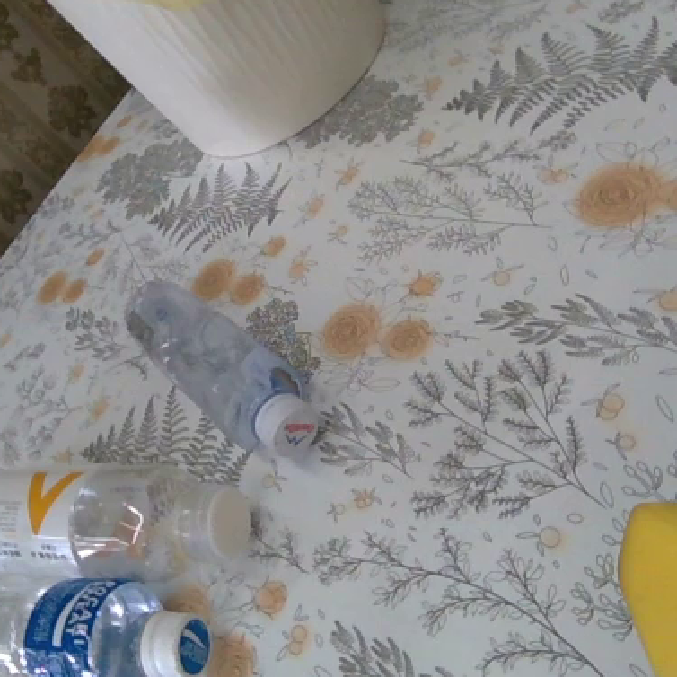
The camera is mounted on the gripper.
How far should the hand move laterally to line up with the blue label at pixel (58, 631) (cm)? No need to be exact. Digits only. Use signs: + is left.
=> 10
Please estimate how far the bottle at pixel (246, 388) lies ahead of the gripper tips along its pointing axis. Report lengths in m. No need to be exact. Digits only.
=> 0.27
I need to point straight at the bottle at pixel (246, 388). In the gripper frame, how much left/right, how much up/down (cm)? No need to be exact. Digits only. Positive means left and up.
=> [1, -16]
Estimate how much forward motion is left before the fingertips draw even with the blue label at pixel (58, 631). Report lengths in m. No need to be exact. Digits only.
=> 0.17
